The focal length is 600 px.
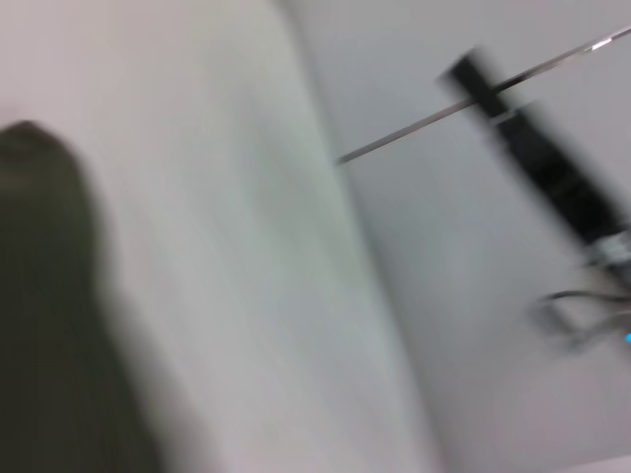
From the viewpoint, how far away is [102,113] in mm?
358

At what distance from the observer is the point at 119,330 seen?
30.7 centimetres

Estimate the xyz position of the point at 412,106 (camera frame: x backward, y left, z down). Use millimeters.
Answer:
(-643, -111, -142)

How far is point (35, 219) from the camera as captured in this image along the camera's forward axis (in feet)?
0.94

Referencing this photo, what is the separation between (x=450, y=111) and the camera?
2.064 feet

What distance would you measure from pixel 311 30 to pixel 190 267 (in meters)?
0.41

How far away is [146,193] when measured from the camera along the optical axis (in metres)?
0.37

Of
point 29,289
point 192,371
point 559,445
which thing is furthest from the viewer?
point 559,445

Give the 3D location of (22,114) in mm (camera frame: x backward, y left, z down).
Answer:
(-301, 142, -62)

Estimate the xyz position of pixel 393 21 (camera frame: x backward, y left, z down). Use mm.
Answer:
(-648, -91, -234)

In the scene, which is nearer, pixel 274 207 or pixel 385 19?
pixel 274 207

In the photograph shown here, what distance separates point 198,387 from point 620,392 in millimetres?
431

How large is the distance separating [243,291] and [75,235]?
149 mm

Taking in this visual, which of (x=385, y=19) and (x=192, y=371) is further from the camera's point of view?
(x=385, y=19)

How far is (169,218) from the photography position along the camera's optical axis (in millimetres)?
381

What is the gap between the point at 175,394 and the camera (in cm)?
32.8

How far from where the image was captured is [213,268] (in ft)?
1.33

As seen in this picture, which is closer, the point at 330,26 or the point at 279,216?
the point at 279,216

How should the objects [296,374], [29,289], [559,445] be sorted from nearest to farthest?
1. [29,289]
2. [296,374]
3. [559,445]

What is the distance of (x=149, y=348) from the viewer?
321 mm

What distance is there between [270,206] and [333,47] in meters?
0.26

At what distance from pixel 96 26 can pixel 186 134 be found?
91mm

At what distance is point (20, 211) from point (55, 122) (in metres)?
0.07
